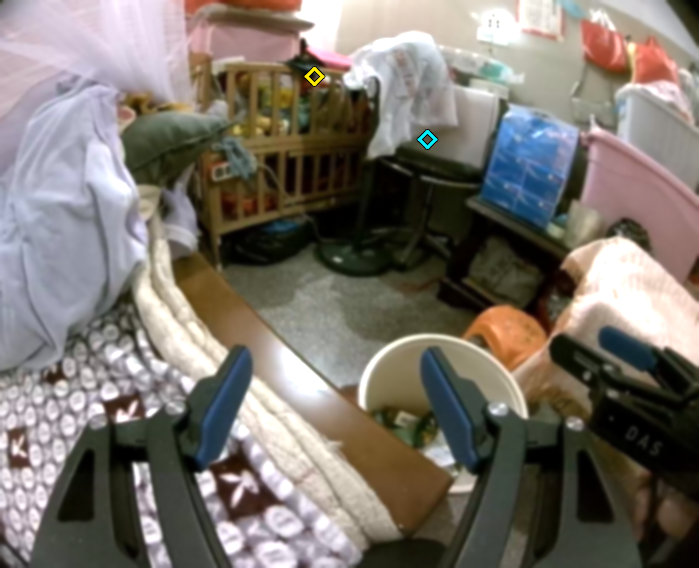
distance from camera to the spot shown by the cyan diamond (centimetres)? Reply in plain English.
Roughly 106.5 cm.
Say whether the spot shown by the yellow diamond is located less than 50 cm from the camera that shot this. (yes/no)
No
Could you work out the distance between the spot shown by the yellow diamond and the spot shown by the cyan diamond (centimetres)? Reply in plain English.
They're about 52.1 cm apart.
